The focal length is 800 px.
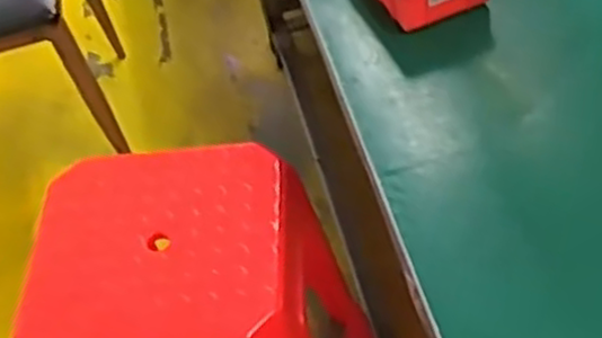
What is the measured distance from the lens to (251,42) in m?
2.151

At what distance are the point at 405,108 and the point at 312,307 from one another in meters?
0.766

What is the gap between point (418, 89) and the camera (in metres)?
0.723

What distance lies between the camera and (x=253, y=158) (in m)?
1.046

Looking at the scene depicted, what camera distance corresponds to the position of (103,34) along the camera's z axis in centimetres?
222.9

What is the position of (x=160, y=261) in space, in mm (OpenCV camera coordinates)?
(-160, 110, 979)

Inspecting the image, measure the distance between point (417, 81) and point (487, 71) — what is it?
67 mm

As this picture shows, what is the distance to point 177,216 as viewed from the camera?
100.8cm

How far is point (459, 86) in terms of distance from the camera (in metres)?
0.727

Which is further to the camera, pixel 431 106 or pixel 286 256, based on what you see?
pixel 286 256

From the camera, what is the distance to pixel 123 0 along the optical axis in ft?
7.656

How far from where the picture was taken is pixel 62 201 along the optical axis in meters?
1.057

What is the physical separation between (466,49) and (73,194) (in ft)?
1.803

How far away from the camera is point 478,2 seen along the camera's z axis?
73.9 centimetres

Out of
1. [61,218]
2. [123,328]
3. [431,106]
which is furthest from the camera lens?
[61,218]

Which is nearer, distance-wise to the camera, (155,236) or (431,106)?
(431,106)

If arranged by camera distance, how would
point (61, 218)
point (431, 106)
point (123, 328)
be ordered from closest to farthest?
point (431, 106), point (123, 328), point (61, 218)

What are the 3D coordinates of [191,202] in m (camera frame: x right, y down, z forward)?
(-0.130, 0.042, 1.017)

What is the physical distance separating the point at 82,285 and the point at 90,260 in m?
0.036

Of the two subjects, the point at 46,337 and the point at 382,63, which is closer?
the point at 382,63

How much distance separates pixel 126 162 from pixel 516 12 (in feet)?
1.828

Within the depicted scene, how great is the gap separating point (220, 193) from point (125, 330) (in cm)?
20.0

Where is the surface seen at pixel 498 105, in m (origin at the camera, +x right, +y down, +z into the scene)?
(0.179, -0.058, 0.714)
